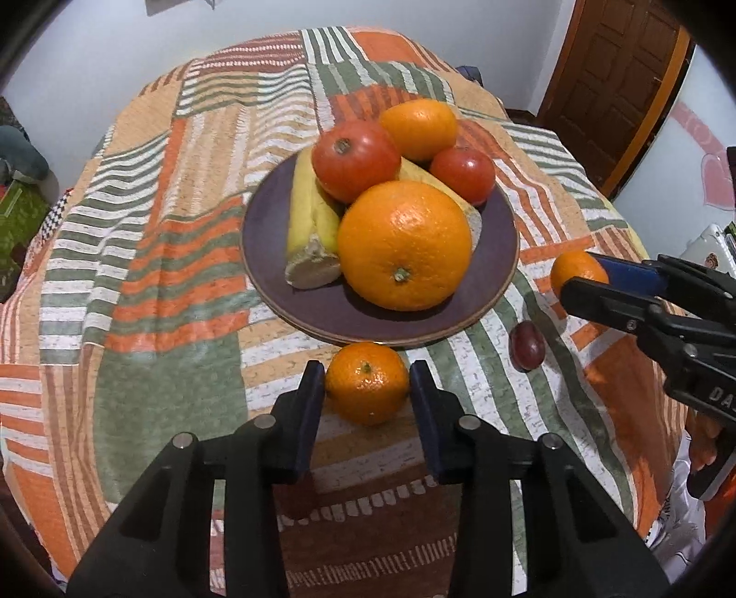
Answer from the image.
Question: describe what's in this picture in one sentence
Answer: A black two-jaw gripper holds a small orange fruit over a striped patchwork cloth, with a plate of fruit in front of it and part of another gripper on the right.

Question: How much distance lies between the dark grape at (527, 345) and the purple plate at (497, 258), point to point? Answer in inches. Tell me briefly.
Answer: Around 2.5 inches.

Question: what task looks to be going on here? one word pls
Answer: Grasping

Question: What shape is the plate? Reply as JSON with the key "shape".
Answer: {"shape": "round"}

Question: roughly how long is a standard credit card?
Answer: A standard credit card is about 8.6 cm long.

Question: Report the depth value at the purple plate at (497, 258). Answer in inches. Tell me briefly.
Answer: The depth is 6.7 inches.

